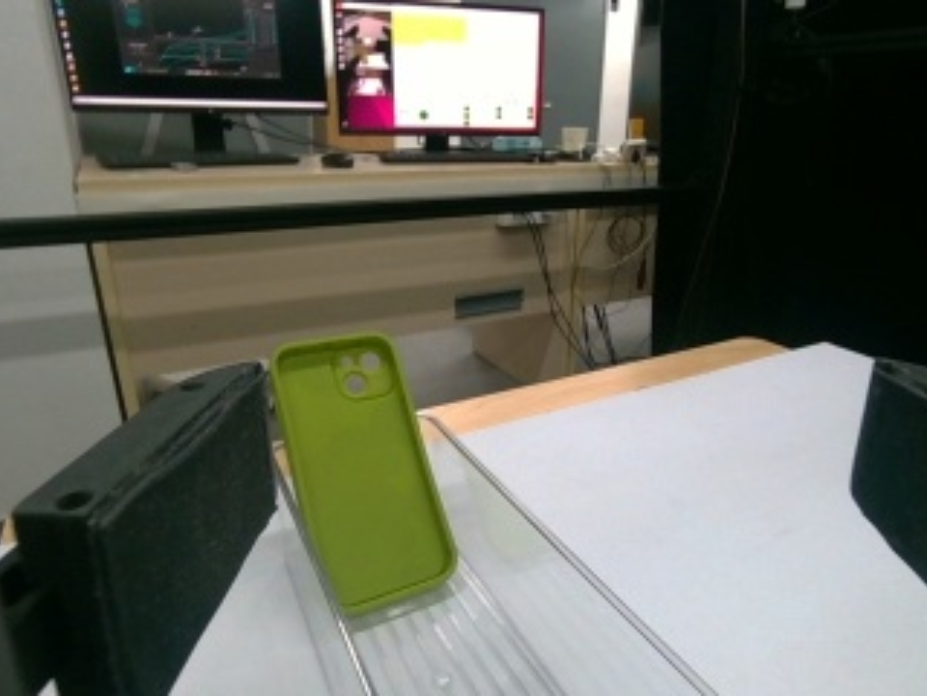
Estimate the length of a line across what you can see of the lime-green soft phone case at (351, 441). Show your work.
Real span ≈ 15.2 cm
Opposite edges: (322, 341), (398, 600)
Apparent span = √((398 - 322)² + (600 - 341)²) = 270 px
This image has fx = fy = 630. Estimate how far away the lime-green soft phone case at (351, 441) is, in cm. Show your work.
Distance = focal length · real span / apparent span = 630 · 15.2 / 270 = 35.5 cm
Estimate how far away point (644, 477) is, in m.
0.463
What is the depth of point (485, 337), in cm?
238.2
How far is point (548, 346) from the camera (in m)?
2.031
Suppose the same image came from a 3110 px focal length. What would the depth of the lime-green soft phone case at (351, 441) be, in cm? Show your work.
Distance = focal length · real span / apparent span = 3110 · 15.2 / 270 = 175.1 cm
